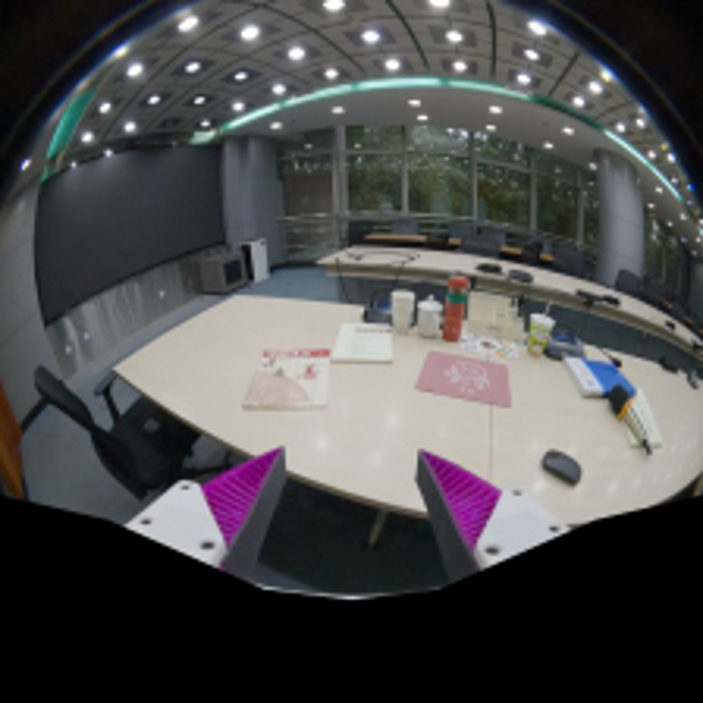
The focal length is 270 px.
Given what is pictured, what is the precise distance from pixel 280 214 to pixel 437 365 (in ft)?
17.957

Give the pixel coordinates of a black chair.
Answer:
[123, 453]

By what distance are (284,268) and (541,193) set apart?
560.8 centimetres

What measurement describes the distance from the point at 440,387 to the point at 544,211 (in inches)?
221.00

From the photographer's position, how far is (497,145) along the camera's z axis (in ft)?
11.679

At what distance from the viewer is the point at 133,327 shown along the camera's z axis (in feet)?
9.852

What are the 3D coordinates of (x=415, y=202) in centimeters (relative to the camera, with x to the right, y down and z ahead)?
(123.5, -286.8, 466.8)

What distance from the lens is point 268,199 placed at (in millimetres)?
4640

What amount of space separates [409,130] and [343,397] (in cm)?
554.6

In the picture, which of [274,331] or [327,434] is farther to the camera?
[274,331]

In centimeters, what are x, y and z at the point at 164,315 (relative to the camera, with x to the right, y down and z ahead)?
(-292.4, -55.1, 353.5)

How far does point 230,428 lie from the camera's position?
0.576m

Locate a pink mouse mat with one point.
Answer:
(466, 378)

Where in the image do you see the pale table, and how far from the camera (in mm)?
(362, 425), 586 mm

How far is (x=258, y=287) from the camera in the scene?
4197 millimetres

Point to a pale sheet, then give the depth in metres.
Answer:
(365,343), 0.897 metres

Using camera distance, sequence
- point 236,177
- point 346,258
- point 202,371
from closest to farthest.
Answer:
point 202,371 < point 346,258 < point 236,177

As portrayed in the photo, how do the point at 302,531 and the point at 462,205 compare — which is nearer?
the point at 302,531

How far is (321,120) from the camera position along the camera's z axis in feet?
11.541

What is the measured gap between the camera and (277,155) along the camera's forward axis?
4.475 meters

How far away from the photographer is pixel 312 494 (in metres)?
1.200

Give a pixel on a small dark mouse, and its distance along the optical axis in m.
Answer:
[560, 466], 0.395 m

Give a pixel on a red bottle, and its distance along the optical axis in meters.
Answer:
[456,309], 0.852 meters
